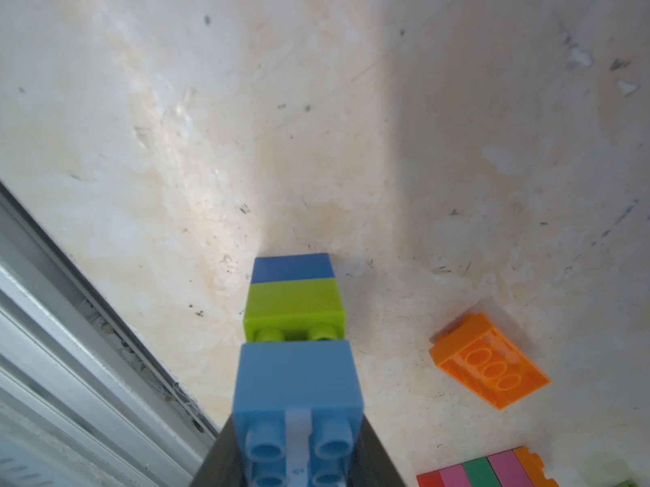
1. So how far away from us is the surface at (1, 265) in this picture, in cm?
Close to 10 cm.
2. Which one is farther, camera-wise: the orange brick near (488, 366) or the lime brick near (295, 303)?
The orange brick is further away.
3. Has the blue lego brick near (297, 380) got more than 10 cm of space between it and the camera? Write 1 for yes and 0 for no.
0
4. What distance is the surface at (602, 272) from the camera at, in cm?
It's 14 cm away.
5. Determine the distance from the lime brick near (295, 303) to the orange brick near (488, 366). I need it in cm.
The distance is about 12 cm.
